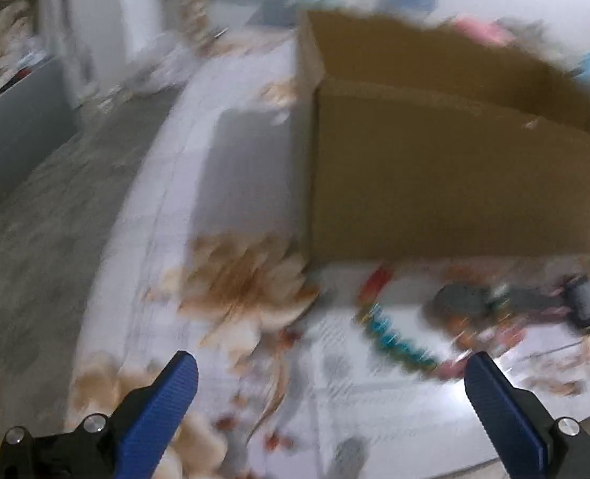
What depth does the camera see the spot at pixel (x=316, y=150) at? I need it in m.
0.136
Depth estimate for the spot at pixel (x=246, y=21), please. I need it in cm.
171.5
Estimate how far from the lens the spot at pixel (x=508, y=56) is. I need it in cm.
27.9
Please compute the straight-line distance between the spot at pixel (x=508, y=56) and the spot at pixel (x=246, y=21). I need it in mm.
1927
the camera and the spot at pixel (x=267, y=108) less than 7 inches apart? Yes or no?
no
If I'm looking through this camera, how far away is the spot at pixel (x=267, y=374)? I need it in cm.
15.7
